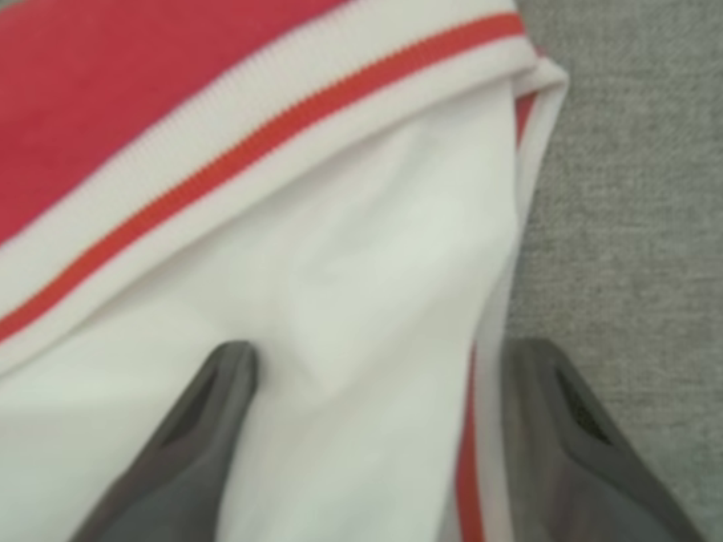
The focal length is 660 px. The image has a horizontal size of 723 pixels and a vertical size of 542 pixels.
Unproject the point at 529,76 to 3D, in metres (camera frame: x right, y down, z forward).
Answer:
(0.025, -0.029, 0.099)

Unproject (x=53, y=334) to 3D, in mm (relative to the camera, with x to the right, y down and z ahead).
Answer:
(-49, 10, 104)

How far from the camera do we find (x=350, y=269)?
9.5cm

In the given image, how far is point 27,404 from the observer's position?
0.10 meters

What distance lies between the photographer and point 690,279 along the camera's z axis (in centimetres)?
9.3

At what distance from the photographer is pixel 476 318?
92 mm

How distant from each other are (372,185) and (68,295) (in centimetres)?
5.1

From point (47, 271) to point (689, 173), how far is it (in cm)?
10.0

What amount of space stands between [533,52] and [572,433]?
0.180ft

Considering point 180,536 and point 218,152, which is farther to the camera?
point 218,152

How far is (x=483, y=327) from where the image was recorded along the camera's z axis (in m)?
0.09

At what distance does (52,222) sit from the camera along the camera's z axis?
104 mm

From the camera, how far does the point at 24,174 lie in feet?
0.34

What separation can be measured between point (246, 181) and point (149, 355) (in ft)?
0.11

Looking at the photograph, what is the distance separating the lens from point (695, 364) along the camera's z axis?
3.56 inches

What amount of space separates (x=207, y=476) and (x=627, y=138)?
77mm

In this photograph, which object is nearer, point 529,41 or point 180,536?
point 180,536

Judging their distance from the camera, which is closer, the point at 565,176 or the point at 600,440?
the point at 600,440

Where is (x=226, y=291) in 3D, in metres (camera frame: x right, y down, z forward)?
(-0.021, 0.003, 0.103)

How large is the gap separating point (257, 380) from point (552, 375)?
0.142 feet

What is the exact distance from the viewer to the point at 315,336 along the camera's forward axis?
9.5 centimetres
